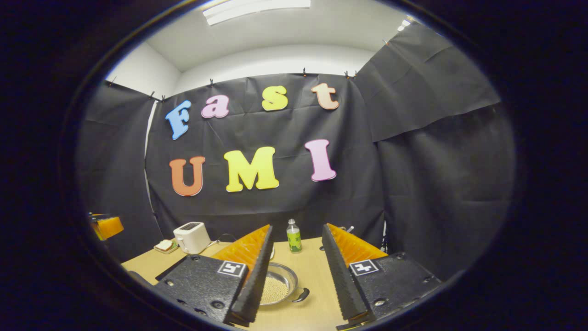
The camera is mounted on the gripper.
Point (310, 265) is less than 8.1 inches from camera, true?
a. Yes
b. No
b.
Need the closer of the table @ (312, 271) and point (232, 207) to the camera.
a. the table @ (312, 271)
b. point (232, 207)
a.
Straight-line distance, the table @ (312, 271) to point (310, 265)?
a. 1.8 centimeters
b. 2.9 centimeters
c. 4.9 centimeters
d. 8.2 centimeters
c.
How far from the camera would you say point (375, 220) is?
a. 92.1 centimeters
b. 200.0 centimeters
a.
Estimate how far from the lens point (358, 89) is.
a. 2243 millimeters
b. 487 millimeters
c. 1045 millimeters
c.
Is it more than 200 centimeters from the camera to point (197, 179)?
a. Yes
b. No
b.
